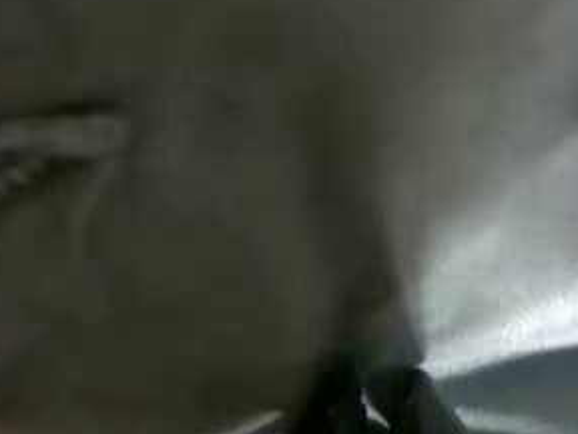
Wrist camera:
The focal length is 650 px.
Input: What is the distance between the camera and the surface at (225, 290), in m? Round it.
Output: Close to 0.09m.
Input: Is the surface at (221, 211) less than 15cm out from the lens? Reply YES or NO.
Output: YES.
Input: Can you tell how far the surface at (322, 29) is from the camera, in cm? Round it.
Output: That's 7cm.
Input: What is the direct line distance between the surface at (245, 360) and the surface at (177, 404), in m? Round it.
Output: My estimate is 0.01m.
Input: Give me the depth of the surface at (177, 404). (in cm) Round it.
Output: 9cm from the camera.
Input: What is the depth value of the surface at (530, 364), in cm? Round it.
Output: Approximately 11cm.
